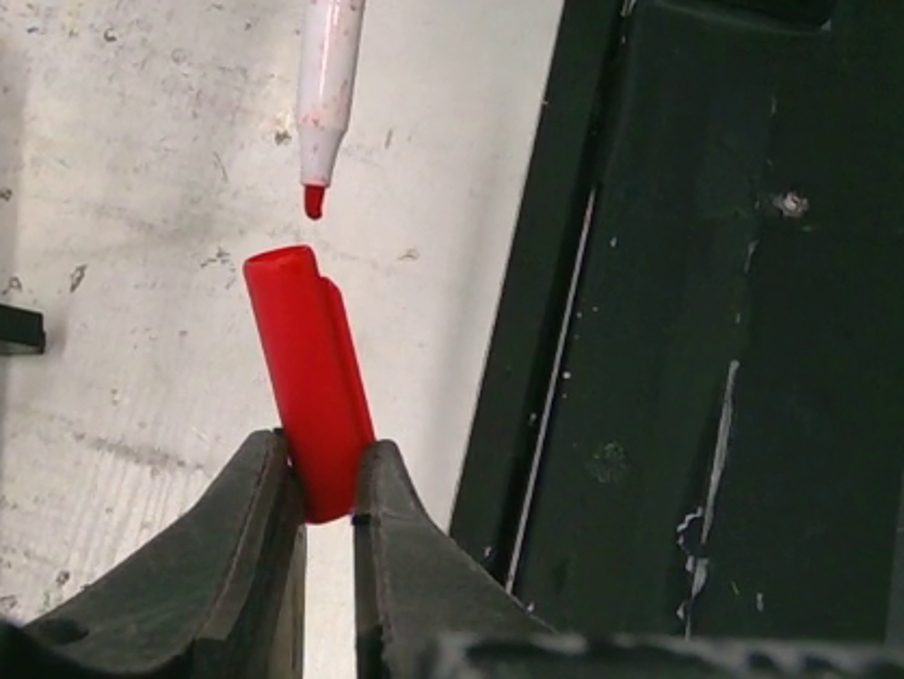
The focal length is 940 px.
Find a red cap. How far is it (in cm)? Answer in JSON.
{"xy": [299, 308], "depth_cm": 13.7}
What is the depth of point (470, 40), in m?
0.386
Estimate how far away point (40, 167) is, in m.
0.362
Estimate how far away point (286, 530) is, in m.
0.102
